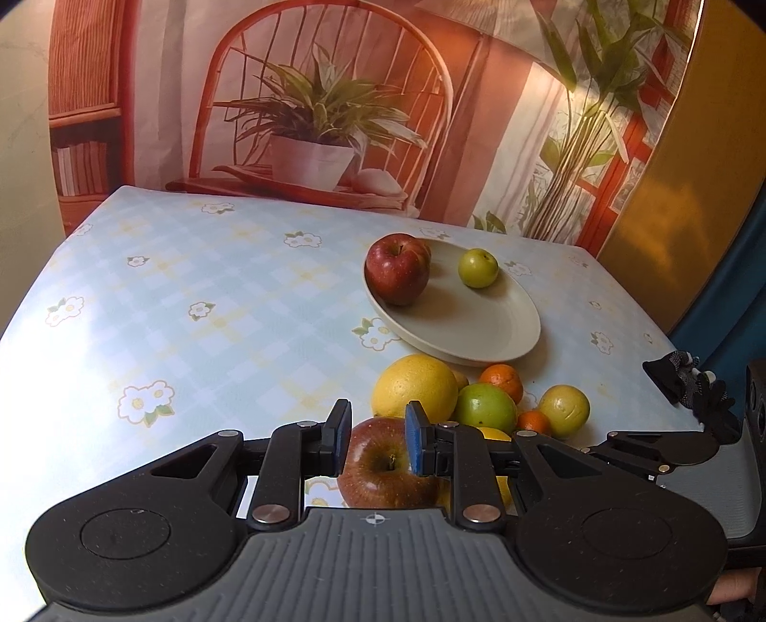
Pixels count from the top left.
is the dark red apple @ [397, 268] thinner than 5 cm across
No
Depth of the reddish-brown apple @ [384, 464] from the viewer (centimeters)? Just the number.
17.7
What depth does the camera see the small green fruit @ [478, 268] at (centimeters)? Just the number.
39.2
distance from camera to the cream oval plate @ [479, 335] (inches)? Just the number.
13.9
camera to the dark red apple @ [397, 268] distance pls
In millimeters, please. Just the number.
319
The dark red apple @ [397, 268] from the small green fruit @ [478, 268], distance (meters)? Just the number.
0.121
